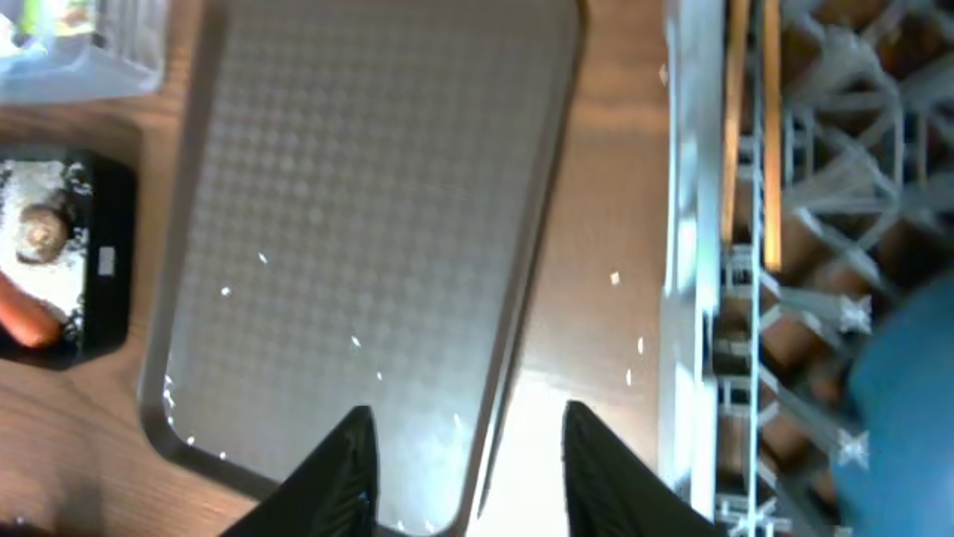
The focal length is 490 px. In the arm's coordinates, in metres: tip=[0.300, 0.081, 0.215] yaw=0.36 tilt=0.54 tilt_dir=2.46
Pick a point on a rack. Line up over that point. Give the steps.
Rack: at (695, 224)
Where the gripper would land: (575, 331)
Error right in the picture ≈ 0.059 m
Error up in the picture ≈ 0.057 m
Picture right, in the arm's axes = (cos(yaw), sin(yaw)) = (cos(0.36), sin(0.36)) = (0.936, 0.352)
Picture up, in the arm's axes = (-sin(yaw), cos(yaw)) = (-0.352, 0.936)
Move = error right × picture right + error up × picture up = 0.059 × (0.936, 0.352) + 0.057 × (-0.352, 0.936) = (0.035, 0.074) m
Goal = tip + move = (0.300, 0.081) + (0.035, 0.074) = (0.335, 0.155) m
Length of the move = √(0.035² + 0.074²) = 0.082 m
Lined up to begin with (within 0.02 m)? 0.082 ≥ 0.02, so no
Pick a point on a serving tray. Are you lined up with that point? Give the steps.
Serving tray: at (373, 194)
Where the gripper would land: (575, 331)
Error right in the picture ≈ -0.144 m
Error up in the picture ≈ 0.095 m
Picture right, in the arm's axes = (cos(yaw), sin(yaw)) = (cos(0.36), sin(0.36)) = (0.936, 0.352)
Picture up, in the arm's axes = (-sin(yaw), cos(yaw)) = (-0.352, 0.936)
Move = error right × picture right + error up × picture up = -0.144 × (0.936, 0.352) + 0.095 × (-0.352, 0.936) = (-0.168, 0.038) m
Goal = tip + move = (0.300, 0.081) + (-0.168, 0.038) = (0.132, 0.119) m
Length of the move = √((-0.168)² + 0.038²) = 0.172 m
Lined up (within 0.02 m)? 0.172 ≥ 0.02, so no
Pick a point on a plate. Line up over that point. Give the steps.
Plate: at (910, 387)
Where the gripper would land: (575, 331)
Error right in the picture ≈ 0.132 m
Error up in the picture ≈ -0.006 m
Picture right, in the arm's axes = (cos(yaw), sin(yaw)) = (cos(0.36), sin(0.36)) = (0.936, 0.352)
Picture up, in the arm's axes = (-sin(yaw), cos(yaw)) = (-0.352, 0.936)
Move = error right × picture right + error up × picture up = 0.132 × (0.936, 0.352) + (-0.006) × (-0.352, 0.936) = (0.126, 0.041) m
Goal = tip + move = (0.300, 0.081) + (0.126, 0.041) = (0.426, 0.122) m
Length of the move = √(0.126² + 0.041²) = 0.133 m
Lined up to begin with (within 0.02 m)? 0.133 ≥ 0.02, so no
